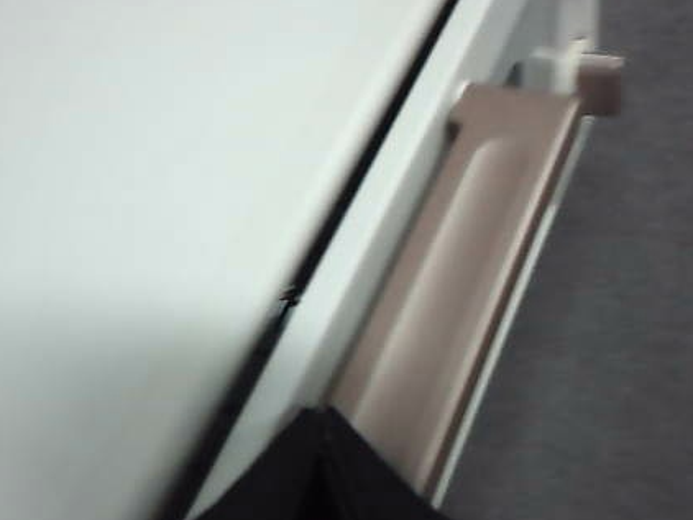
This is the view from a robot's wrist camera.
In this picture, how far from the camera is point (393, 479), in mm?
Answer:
about 100 mm
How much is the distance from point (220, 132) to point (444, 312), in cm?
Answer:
about 7 cm
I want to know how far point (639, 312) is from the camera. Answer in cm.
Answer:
about 32 cm
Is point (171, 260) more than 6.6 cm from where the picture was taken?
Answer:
yes
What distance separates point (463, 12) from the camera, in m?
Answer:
about 0.17 m
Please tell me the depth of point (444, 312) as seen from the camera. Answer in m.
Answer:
about 0.14 m
